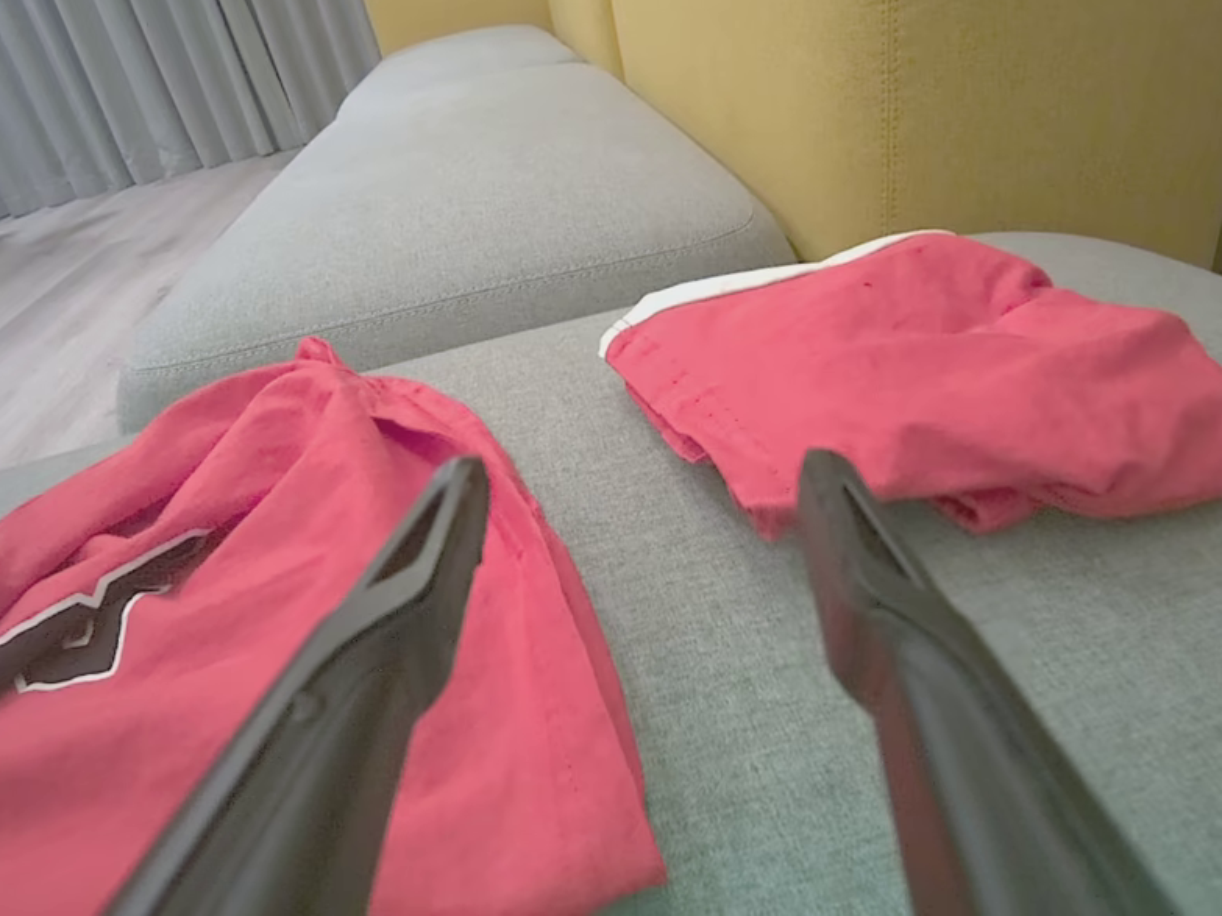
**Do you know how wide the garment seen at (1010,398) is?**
17.0 cm

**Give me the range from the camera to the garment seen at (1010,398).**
20.8 cm

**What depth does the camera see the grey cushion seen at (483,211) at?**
64.3 cm

